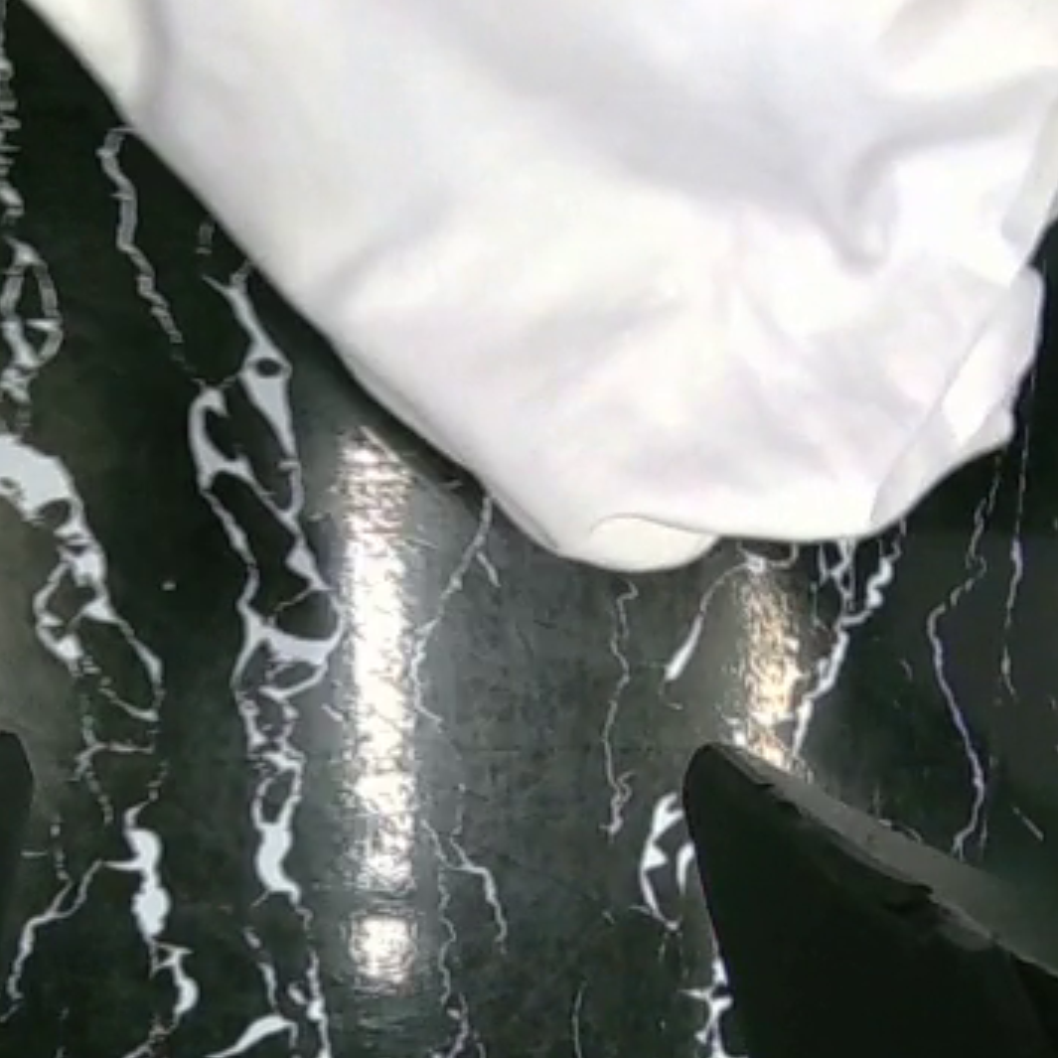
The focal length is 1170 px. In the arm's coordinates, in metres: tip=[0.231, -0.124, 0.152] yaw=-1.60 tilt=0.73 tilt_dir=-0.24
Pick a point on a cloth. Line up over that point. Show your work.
Cloth: pixel (660, 201)
Going straight down, the gripper lands at: (251, 616)
Offset right in the image: about 0.080 m
Offset up in the image: about 0.093 m
Image right, in the arm's axes = (cos(yaw), sin(yaw)) = (cos(-1.60), sin(-1.60)) = (-0.029, -1.000)
Image up, in the arm's axes = (-sin(yaw), cos(yaw)) = (1.000, -0.029)
Move = offset right * image right + offset up * image up = 0.080 * (-0.029, -1.000) + 0.093 * (1.000, -0.029) = (0.091, -0.083) m
Target = tip + move = (0.231, -0.124) + (0.091, -0.083) = (0.322, -0.207) m
Distance to move = sqrt(0.091^2 + (-0.083)^2) = 0.123 m
Lined up to begin with (within 0.02 m)? 0.123 >= 0.02, so no
